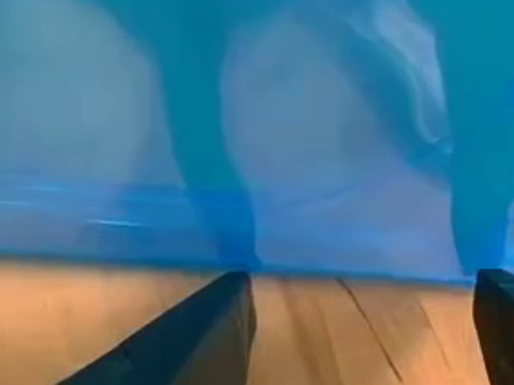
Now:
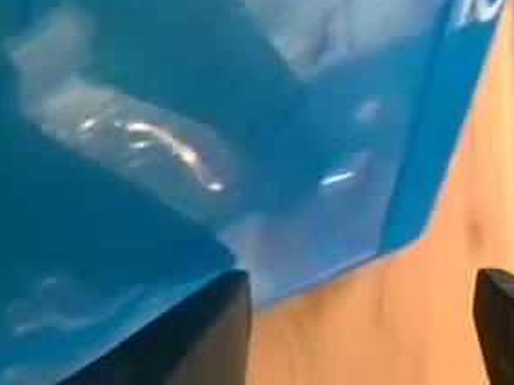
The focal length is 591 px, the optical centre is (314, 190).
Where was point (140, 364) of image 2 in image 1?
on the gripper
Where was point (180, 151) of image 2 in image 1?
moved
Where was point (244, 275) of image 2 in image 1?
on the gripper
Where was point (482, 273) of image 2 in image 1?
on the gripper
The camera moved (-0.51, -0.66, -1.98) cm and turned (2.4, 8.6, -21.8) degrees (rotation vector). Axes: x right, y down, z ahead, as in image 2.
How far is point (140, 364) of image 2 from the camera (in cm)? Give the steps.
Same point in image 1: it moves with the camera, so can't triangulate
Depth by eye ~ 6.9 cm
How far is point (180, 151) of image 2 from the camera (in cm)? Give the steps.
Same point in image 1: it moved, so can't triangulate
Depth by eye ~ 12.7 cm
